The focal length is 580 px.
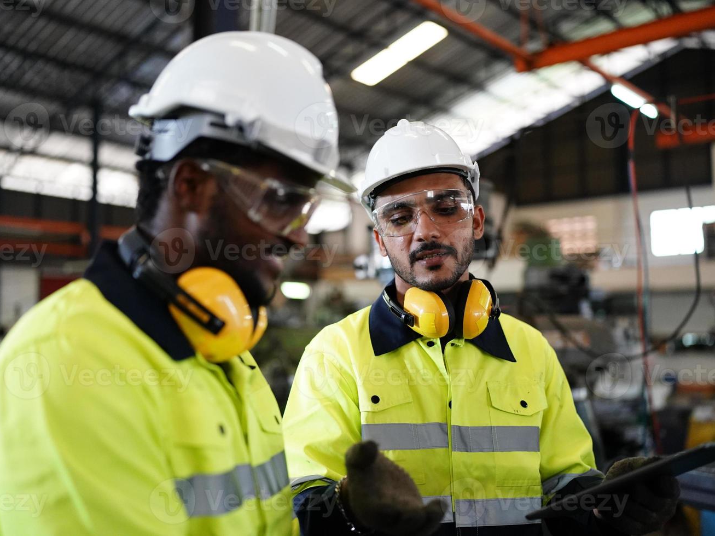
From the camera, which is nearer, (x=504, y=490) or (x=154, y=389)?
(x=154, y=389)

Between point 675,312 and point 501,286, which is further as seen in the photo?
point 675,312

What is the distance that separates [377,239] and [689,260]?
18502 mm

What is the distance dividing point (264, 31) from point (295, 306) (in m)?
8.44

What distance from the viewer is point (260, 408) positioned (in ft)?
4.59

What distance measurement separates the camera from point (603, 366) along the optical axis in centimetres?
605

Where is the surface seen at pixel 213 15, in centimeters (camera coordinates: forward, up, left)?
(352, 153, 88)

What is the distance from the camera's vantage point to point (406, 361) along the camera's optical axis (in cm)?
209

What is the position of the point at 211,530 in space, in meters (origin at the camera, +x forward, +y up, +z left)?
(1.12, -0.51, 0.28)

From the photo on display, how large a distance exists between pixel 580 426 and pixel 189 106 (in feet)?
5.69

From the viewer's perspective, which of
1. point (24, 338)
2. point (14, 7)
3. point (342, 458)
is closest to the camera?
point (24, 338)

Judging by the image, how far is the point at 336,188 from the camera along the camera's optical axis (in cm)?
160

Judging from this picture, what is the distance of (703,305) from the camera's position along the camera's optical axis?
696 inches

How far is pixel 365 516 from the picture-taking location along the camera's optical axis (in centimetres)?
134

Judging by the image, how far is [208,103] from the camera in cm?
125

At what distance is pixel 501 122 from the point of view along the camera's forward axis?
1959cm

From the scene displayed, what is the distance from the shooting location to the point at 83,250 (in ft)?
46.4

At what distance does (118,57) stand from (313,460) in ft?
42.0

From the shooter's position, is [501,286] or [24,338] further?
[501,286]

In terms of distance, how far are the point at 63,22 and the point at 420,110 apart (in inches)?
386

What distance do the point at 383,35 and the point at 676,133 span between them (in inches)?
374

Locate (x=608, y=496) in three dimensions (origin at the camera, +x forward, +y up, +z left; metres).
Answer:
(1.78, -0.70, -0.77)

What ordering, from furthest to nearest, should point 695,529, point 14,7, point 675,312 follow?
point 675,312, point 14,7, point 695,529
